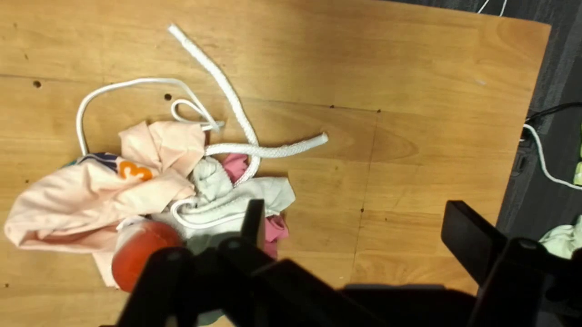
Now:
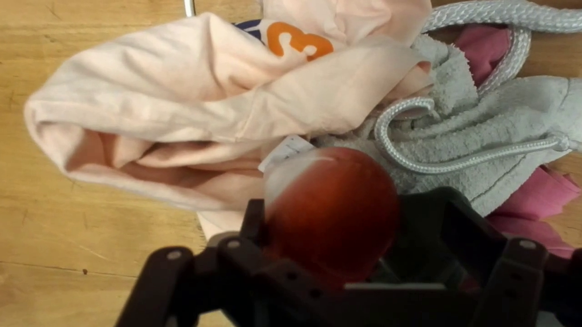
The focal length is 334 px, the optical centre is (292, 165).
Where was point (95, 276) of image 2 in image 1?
[15, 287]
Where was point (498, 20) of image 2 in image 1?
[242, 152]
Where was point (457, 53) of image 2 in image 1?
[219, 169]
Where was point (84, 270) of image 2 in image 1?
[6, 284]
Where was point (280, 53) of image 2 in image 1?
[125, 177]
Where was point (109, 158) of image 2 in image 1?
[37, 236]
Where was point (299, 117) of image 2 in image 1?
[131, 210]
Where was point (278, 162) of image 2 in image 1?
[125, 226]
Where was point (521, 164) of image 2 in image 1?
hidden
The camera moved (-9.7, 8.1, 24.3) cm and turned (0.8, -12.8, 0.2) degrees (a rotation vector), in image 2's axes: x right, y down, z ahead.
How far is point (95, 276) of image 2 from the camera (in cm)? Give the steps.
Match in image 1: (15, 287)
Lens distortion: small
With the camera's turn undone = (15, 287) rotated by (-0.8, 12.8, -0.2) degrees = (122, 276)
Shift in x = 122 − 95 = 27 px
Pixels from centre = 122 − 292 = -170 px
Depth = (focal length × move right − pixels from centre × move ahead) ÷ shift = (334 × (-9.7) − (-170) × 24.3) ÷ 27 = (-3239.8 − (-4131)) ÷ 27 = 891.2 ÷ 27 = 33.0 cm
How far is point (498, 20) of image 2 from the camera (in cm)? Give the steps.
Match in image 1: (242, 152)
Lens distortion: small
With the camera's turn undone = (242, 152) rotated by (-0.8, 12.8, -0.2) degrees = (317, 157)
Shift in x = 317 − 498 = -181 px
Pixels from centre = 317 − 292 = 25 px
Depth = (focal length × move right − pixels from centre × move ahead) ÷ shift = (334 × (-9.7) − 25 × 24.3) ÷ (-181) = (-3239.8 − 607.5) ÷ (-181) = -3847.3 ÷ (-181) = 21.3 cm
